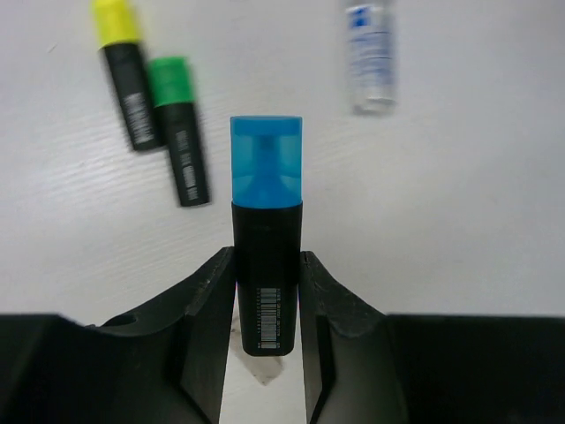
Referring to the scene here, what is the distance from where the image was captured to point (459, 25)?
0.279 m

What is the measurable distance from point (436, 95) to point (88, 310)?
1.044 ft

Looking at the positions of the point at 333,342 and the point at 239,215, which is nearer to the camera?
the point at 333,342

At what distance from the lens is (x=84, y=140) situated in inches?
9.70

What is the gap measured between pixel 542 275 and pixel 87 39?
0.412 meters

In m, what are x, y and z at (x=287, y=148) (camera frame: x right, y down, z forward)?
(0.003, -0.024, 0.121)

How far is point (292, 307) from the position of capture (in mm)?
147

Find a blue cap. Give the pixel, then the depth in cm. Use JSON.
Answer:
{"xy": [267, 168], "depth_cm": 12.2}

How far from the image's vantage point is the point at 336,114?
0.883 ft

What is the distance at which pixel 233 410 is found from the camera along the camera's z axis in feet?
0.886

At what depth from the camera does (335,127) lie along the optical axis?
26.9cm

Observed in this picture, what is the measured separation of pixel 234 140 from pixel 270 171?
17 millimetres

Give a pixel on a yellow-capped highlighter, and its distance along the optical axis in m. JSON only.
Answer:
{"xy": [124, 71], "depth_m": 0.233}

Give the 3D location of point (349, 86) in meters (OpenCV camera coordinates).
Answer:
(0.055, -0.103, 0.269)

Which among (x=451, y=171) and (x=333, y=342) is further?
(x=451, y=171)

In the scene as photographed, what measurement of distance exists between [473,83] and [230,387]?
1.034 ft

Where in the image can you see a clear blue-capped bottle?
(371, 53)

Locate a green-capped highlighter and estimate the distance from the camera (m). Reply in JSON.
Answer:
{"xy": [179, 124], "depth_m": 0.240}

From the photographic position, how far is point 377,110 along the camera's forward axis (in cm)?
27.3

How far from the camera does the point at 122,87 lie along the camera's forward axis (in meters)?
0.234

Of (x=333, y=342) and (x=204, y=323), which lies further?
(x=204, y=323)
